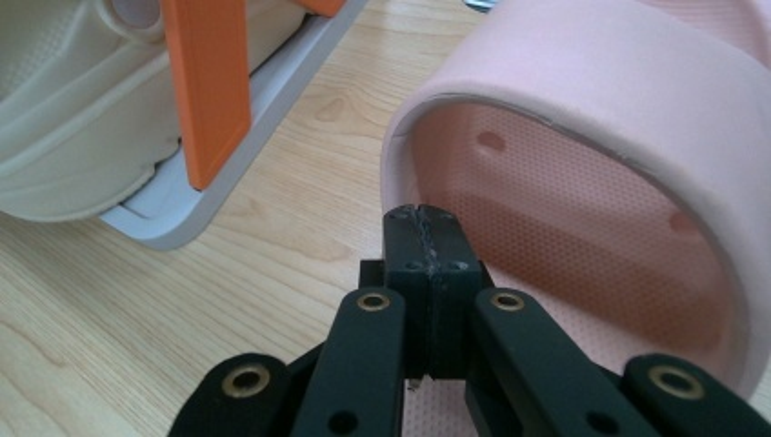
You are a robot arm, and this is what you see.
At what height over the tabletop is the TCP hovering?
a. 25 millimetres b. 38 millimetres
b.

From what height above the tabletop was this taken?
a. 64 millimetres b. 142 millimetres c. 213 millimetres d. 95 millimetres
b.

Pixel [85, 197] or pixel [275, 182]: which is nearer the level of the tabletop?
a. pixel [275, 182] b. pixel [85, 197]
a.

